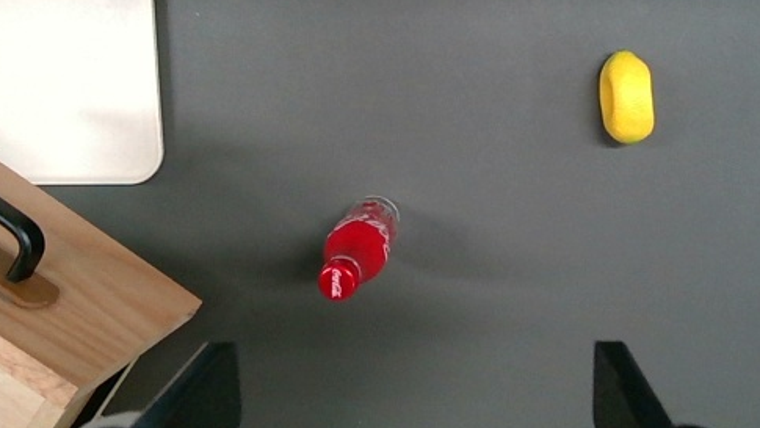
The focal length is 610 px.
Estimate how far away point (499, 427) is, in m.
0.635
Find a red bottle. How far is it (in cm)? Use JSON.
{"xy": [358, 248], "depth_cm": 46.7}
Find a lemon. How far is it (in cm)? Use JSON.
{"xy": [627, 96], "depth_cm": 54.1}
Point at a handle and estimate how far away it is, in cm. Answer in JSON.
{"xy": [27, 235], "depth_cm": 34.4}
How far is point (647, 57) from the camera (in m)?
0.589
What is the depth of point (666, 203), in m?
0.604
